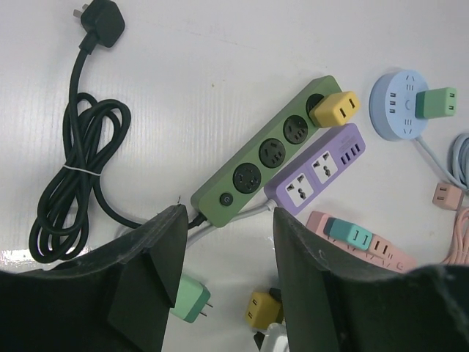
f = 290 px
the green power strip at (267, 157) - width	5.0 centimeters
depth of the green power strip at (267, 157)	34.5 centimeters
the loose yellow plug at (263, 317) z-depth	36.7 centimeters
